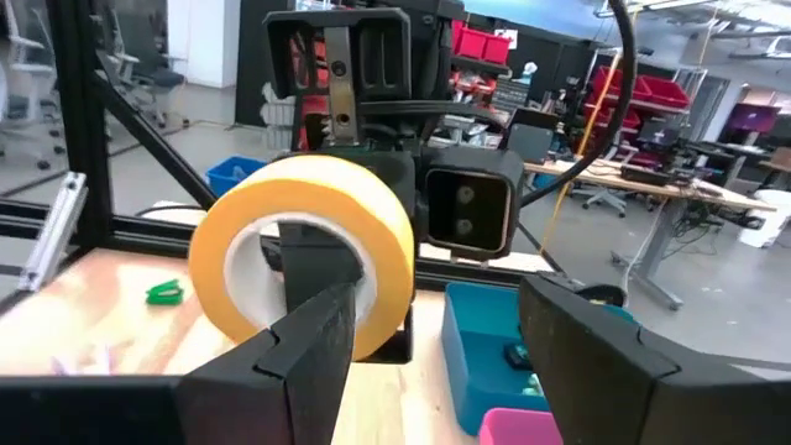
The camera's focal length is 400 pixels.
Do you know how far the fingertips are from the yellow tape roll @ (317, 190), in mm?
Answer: I estimate 42 millimetres.
